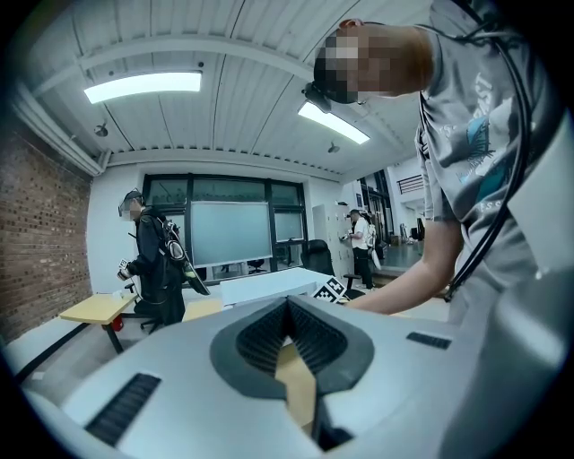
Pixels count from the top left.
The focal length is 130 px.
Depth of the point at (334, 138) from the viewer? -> 220 cm
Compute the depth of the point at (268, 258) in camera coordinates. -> 308 cm
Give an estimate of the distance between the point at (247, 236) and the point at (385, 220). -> 542 cm
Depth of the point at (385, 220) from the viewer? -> 497 cm
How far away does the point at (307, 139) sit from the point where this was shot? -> 222 cm
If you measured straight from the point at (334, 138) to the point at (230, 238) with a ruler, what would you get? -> 287 cm
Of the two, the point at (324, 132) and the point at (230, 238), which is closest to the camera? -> the point at (324, 132)
